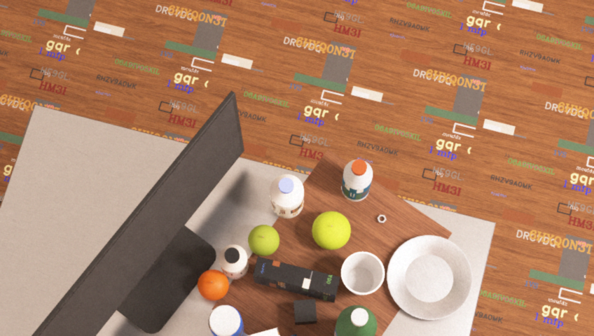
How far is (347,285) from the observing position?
2410 mm

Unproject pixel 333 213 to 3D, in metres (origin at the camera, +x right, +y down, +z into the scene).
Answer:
(0.073, 0.091, 2.428)

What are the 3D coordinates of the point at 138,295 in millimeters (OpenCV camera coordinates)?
(-321, 259, 2436)

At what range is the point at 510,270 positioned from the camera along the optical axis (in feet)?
10.250

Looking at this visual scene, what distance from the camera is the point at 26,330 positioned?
2.428 m

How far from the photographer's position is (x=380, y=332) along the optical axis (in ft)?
7.958

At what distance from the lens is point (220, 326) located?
231.3 cm

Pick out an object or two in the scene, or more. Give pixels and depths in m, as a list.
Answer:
- monitor (154, 241): 2.270 m
- plate (429, 277): 2.450 m

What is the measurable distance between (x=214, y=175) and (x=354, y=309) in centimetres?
38.4

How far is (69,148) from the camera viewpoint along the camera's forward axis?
252.7cm

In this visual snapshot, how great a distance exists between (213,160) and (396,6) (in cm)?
121.5

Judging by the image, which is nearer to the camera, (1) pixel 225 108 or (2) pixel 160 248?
(1) pixel 225 108

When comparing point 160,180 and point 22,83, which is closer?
point 160,180

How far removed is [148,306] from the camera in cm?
243.0

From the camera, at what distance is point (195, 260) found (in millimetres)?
2455

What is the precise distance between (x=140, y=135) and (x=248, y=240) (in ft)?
1.084

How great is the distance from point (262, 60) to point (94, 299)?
1267 mm

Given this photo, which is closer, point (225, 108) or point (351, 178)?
point (225, 108)
